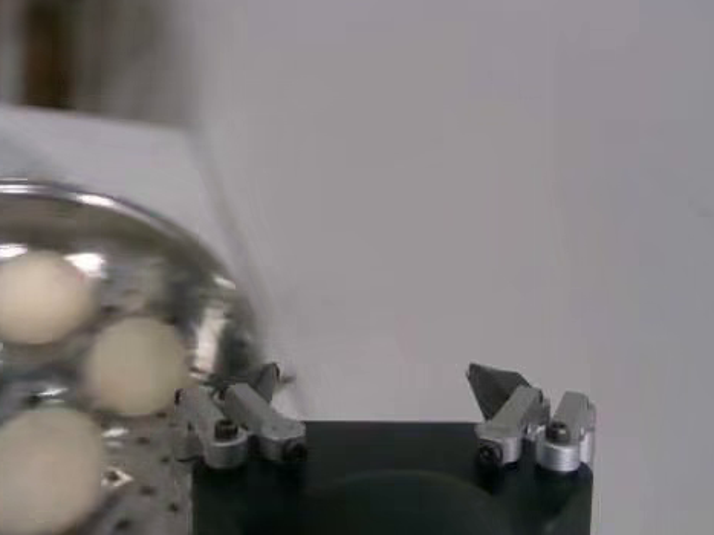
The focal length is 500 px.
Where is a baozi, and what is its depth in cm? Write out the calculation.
Location: (32, 297)
Edges: (15, 258), (55, 339)
Size in pixels = √((55 − 15)² + (339 − 258)²) = 90 px
Actual size ≈ 6.6 cm
Distance from the camera = focal length × actual size ÷ size in pixels = 500 × 6.6 ÷ 90 = 36.7 cm
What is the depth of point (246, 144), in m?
0.74
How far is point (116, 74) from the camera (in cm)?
136.5
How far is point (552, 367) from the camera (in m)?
0.35
